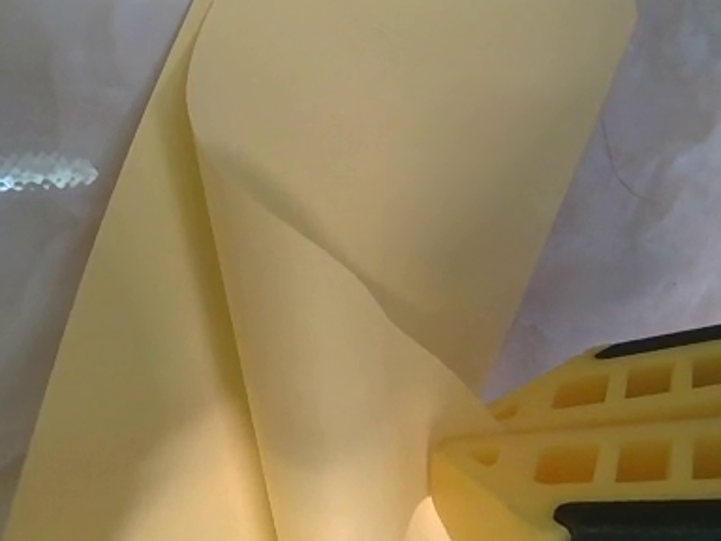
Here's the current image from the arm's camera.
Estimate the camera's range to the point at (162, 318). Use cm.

10.8

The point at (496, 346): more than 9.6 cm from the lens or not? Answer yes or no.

Yes.

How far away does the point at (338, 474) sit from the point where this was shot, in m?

0.128

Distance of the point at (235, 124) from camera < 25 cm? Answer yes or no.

Yes.

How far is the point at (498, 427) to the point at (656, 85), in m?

0.109

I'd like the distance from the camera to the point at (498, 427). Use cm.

13.2

